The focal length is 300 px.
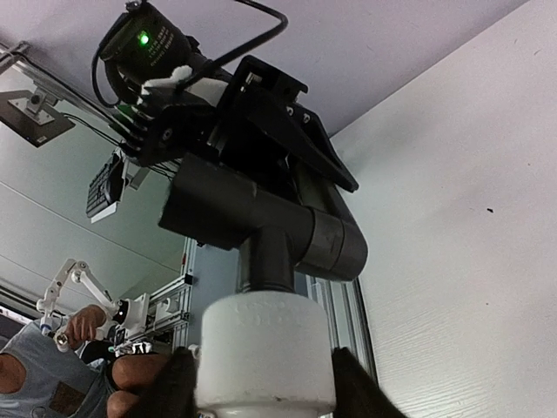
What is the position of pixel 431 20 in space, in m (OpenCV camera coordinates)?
(0.338, -0.402, 0.488)

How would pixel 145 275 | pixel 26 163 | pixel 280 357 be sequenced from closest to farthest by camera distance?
1. pixel 280 357
2. pixel 26 163
3. pixel 145 275

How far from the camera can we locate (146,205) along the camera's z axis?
57.44 inches

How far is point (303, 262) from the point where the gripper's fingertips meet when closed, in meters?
0.04

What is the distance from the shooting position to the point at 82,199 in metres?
1.39

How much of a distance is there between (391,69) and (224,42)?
14.40 inches

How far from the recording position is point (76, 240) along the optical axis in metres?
1.66

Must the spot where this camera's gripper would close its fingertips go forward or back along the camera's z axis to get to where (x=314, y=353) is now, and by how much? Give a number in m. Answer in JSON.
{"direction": "back", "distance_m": 0.025}

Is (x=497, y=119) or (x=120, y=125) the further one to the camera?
(x=497, y=119)

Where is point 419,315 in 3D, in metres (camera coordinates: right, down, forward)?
(0.206, 0.148, 0.369)

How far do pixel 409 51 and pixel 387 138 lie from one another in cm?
21.4

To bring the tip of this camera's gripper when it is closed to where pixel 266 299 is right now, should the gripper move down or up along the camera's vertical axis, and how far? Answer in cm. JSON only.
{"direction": "up", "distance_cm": 2.8}

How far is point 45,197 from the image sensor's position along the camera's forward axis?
53.09 inches

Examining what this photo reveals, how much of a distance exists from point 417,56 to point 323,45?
0.713 feet

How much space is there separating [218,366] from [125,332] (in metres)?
1.09

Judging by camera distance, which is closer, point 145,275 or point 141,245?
point 141,245

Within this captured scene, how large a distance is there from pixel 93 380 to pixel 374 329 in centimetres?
96.8

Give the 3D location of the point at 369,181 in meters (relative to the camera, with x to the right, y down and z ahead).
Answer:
(0.188, -0.054, 0.556)

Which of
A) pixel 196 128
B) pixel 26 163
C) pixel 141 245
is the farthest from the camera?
pixel 141 245

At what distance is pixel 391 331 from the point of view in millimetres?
389

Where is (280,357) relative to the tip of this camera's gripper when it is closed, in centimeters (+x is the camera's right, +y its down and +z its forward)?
(0.0, -1.6, -2.9)

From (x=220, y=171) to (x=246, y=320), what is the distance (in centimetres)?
5.3

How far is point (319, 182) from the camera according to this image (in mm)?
171

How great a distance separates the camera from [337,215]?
137 mm

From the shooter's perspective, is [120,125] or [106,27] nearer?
[120,125]

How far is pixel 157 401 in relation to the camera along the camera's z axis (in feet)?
0.20

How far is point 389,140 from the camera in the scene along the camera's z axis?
563mm
